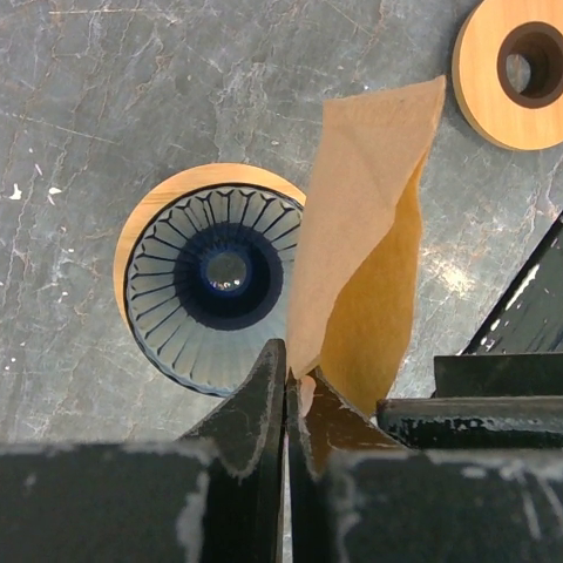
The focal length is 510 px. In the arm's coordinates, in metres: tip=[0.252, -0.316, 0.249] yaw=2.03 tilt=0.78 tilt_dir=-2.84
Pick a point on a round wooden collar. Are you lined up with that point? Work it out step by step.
Round wooden collar: at (542, 29)
Going straight down, the gripper lands at: (250, 288)
Error right in the picture ≈ 0.221 m
Error up in the picture ≈ 0.176 m
Picture right, in the arm's axes = (cos(yaw), sin(yaw)) = (cos(2.03), sin(2.03)) = (-0.443, 0.896)
Picture up, in the arm's axes = (-sin(yaw), cos(yaw)) = (-0.896, -0.443)
Move = error right × picture right + error up × picture up = 0.221 × (-0.443, 0.896) + 0.176 × (-0.896, -0.443) = (-0.256, 0.120) m
New position = tip + move = (0.252, -0.316) + (-0.256, 0.120) = (-0.004, -0.196) m
Length of the move = √((-0.256)² + 0.120²) = 0.283 m
Lined up (within 0.02 m)? 0.283 ≥ 0.02, so no
